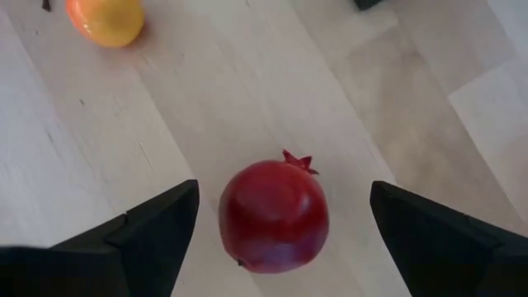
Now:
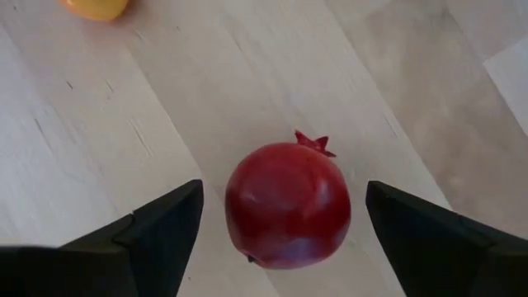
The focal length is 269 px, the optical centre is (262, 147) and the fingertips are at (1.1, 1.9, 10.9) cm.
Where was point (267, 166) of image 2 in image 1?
[258, 181]
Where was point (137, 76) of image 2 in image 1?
[144, 96]
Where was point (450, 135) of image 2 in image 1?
[419, 158]
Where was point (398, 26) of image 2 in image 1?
[377, 63]
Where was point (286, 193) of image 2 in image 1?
[273, 204]
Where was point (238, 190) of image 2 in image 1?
[231, 202]
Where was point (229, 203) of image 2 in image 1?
[222, 213]
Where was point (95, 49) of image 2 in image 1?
[107, 72]
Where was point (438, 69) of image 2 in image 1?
[410, 101]
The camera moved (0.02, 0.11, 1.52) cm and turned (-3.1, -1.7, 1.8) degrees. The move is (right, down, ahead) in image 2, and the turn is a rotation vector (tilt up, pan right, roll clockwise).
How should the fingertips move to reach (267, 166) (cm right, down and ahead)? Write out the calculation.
Same point in image 1: (258, 181)
Lens distortion: small
Without the rotation = (258, 181) rotated by (3.1, 1.7, -1.8) degrees = (267, 166)
Disparity in x = 267 − 267 = 0 px, too small to triangulate
Depth by eye ≈ 9.2 cm
Right of the camera = (x − centre x) × depth ÷ focal length = (267 − 262) × 9.2 ÷ 269 = 0.2 cm
Down from the camera = (y − centre y) × depth ÷ focal length = (166 − 147) × 9.2 ÷ 269 = 0.6 cm
Offset = (right, down, depth) − fingertips = (0.2, 0.6, 9.2) − (1.1, 1.9, 10.9) = (-0.9, -1.3, -1.7) cm
If I closed now, would that point be between the fingertips? maybe
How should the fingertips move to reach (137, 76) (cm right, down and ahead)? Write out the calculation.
Same point in image 1: (144, 96)
Lens distortion: small
Without the rotation = (144, 96) rotated by (3.1, 1.7, -1.8) degrees = (150, 85)
Disparity in x = 150 − 137 = 13 px
Pixels from centre = 150 − 262 = -112 px
Depth = (focal length × move right − pixels from centre × move ahead) ÷ disparity = (269 × 0.02 − (-112) × 1.52) ÷ 13 = (5.38 − (-170.24)) ÷ 13 = 175.62 ÷ 13 = 13.5 cm
Right of the camera = (x − centre x) × depth ÷ focal length = (137 − 262) × 13.5 ÷ 269 = -6.3 cm
Down from the camera = (y − centre y) × depth ÷ focal length = (76 − 147) × 13.5 ÷ 269 = -3.6 cm
Offset = (right, down, depth) − fingertips = (-6.3, -3.6, 13.5) − (1.1, 1.9, 10.9) = (-7.4, -5.5, 2.6) cm
If I closed now, would that point be between the fingertips? no
